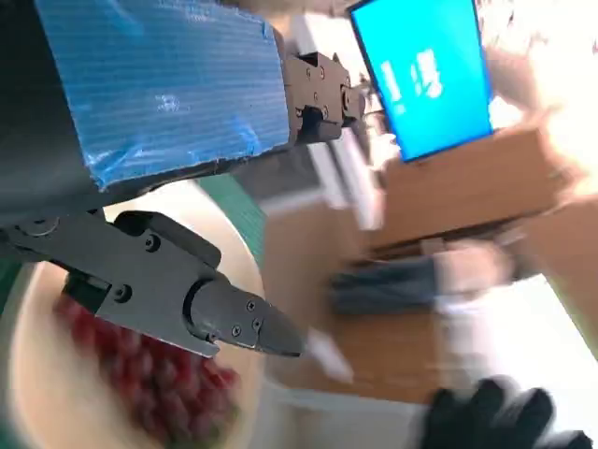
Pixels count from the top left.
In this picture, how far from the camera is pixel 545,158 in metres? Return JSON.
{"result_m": 2.89}
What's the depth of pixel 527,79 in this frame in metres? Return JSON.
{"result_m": 3.77}
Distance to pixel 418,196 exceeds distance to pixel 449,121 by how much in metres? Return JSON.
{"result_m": 1.96}
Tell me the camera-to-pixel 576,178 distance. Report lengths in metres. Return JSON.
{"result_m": 3.19}
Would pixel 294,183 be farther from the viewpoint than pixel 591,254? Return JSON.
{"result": false}
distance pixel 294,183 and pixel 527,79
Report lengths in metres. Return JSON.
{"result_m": 3.45}
